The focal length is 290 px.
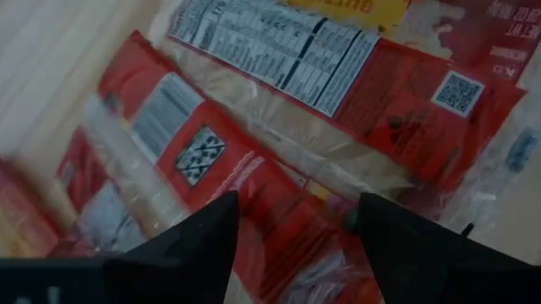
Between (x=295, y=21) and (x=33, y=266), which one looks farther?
(x=295, y=21)

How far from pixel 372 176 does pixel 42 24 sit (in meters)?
0.331

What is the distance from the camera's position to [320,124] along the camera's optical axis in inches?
5.21

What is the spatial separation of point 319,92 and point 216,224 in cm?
8.2

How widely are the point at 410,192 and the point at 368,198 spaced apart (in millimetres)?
31

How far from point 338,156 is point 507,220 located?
8.6 cm

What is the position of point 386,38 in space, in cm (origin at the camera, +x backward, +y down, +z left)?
(-12.8, -5.1, -5.2)

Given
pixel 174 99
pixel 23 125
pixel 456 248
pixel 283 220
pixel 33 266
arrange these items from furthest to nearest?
pixel 23 125 > pixel 174 99 > pixel 283 220 > pixel 456 248 > pixel 33 266

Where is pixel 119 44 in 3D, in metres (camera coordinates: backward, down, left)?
(-0.243, -0.089, 0.125)

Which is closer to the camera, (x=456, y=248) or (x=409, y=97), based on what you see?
(x=456, y=248)

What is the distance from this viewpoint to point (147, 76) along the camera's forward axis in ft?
0.526

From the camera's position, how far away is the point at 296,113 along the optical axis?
13.8cm

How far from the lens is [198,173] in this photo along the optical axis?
0.447 ft

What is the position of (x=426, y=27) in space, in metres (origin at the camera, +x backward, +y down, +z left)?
(-0.123, -0.054, -0.067)

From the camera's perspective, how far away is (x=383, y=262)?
0.086 meters

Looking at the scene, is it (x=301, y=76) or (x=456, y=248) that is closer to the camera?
(x=456, y=248)

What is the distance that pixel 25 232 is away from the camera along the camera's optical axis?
173 mm

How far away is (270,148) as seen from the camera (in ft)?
0.461

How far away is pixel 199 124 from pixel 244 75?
35 mm

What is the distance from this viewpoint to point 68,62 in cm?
25.1

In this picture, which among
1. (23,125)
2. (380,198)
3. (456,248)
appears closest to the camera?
(456,248)

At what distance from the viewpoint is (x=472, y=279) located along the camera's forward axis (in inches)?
2.07
